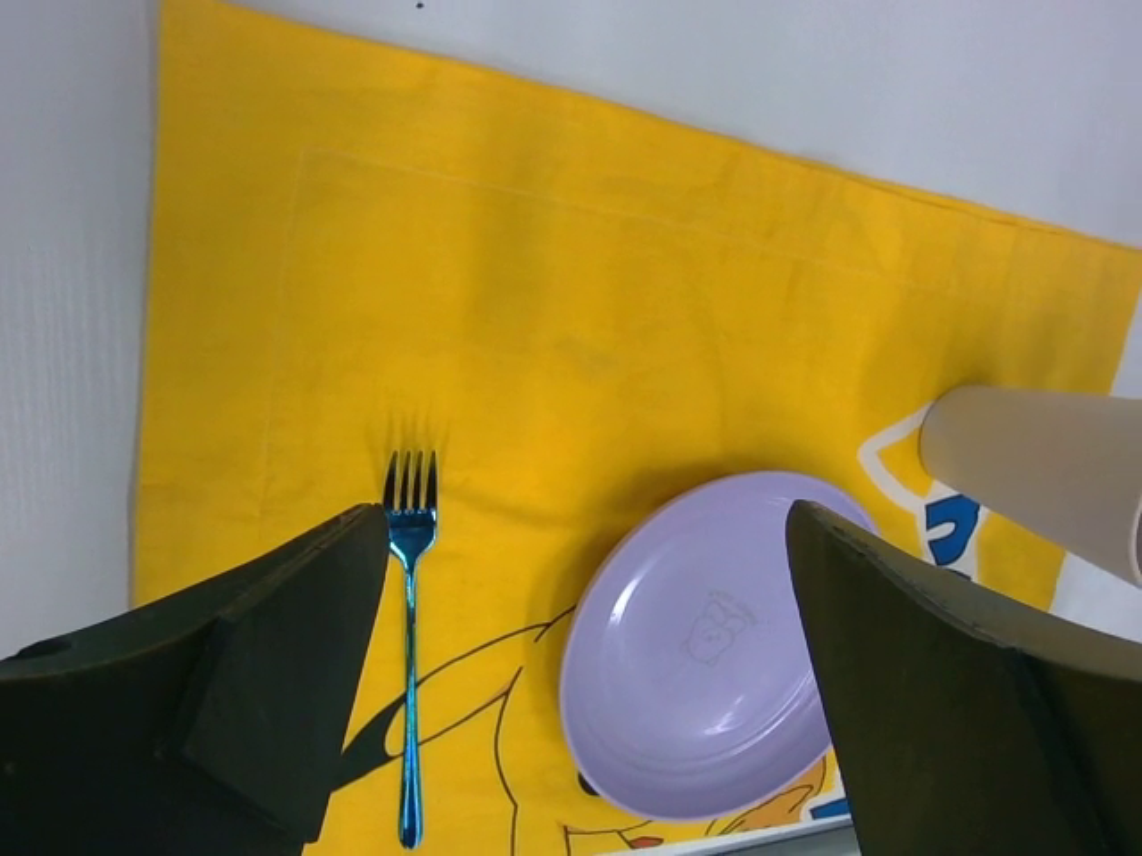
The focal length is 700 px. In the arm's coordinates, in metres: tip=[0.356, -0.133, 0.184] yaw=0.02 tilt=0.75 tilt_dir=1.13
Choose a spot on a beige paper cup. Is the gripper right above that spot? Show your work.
Beige paper cup: at (1053, 459)
Spot straight below the gripper: (443, 401)
Offset right in the picture ≈ 0.265 m
Offset up in the picture ≈ -0.033 m
Picture right, in the arm's axes = (cos(yaw), sin(yaw)) = (cos(0.02), sin(0.02)) = (1.000, 0.020)
Picture up, in the arm's axes = (-sin(yaw), cos(yaw)) = (-0.020, 1.000)
Move = offset right · picture right + offset up · picture up = 0.265 · (1.000, 0.020) + (-0.033) · (-0.020, 1.000) = (0.266, -0.028) m
New position = tip + move = (0.356, -0.133) + (0.266, -0.028) = (0.622, -0.161) m
Distance to move = √(0.266² + (-0.028)²) = 0.267 m
Lined up (within 0.02 m)? 0.267 ≥ 0.02, so no
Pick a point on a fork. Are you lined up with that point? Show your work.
Fork: at (411, 516)
Spot straight below the gripper: (443, 401)
Offset right in the picture ≈ -0.016 m
Offset up in the picture ≈ -0.050 m
Picture right, in the arm's axes = (cos(yaw), sin(yaw)) = (cos(0.02), sin(0.02)) = (1.000, 0.020)
Picture up, in the arm's axes = (-sin(yaw), cos(yaw)) = (-0.020, 1.000)
Move = offset right · picture right + offset up · picture up = -0.016 · (1.000, 0.020) + (-0.050) · (-0.020, 1.000) = (-0.015, -0.050) m
New position = tip + move = (0.356, -0.133) + (-0.015, -0.050) = (0.341, -0.183) m
Distance to move = √((-0.015)² + (-0.050)²) = 0.052 m
Lined up (within 0.02 m)? 0.052 ≥ 0.02, so no
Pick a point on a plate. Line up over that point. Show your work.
Plate: at (691, 714)
Spot straight below the gripper: (443, 401)
Offset right in the picture ≈ 0.127 m
Offset up in the picture ≈ -0.186 m
Picture right, in the arm's axes = (cos(yaw), sin(yaw)) = (cos(0.02), sin(0.02)) = (1.000, 0.020)
Picture up, in the arm's axes = (-sin(yaw), cos(yaw)) = (-0.020, 1.000)
Move = offset right · picture right + offset up · picture up = 0.127 · (1.000, 0.020) + (-0.186) · (-0.020, 1.000) = (0.131, -0.183) m
New position = tip + move = (0.356, -0.133) + (0.131, -0.183) = (0.487, -0.316) m
Distance to move = √(0.131² + (-0.183)²) = 0.225 m
Lined up before moving (within 0.02 m)? 0.225 ≥ 0.02, so no
